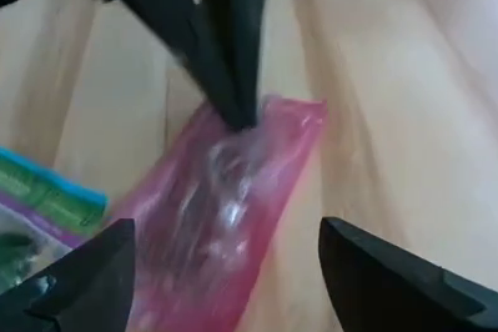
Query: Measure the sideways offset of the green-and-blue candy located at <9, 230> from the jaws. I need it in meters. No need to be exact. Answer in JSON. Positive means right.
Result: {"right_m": -0.08}
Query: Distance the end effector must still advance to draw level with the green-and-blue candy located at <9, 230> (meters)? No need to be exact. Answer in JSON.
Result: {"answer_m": 0.03}
